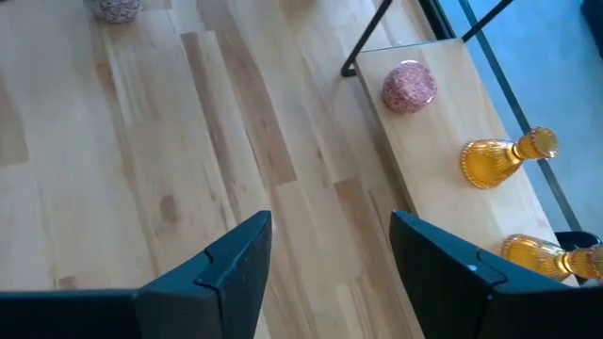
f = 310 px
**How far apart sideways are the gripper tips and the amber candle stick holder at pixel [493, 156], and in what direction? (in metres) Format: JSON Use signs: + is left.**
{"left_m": -0.227}

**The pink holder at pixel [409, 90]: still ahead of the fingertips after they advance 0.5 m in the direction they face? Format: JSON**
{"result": false}

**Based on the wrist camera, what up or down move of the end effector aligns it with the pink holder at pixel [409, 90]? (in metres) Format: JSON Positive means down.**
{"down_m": -0.017}

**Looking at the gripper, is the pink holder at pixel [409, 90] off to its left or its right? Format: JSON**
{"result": "right"}

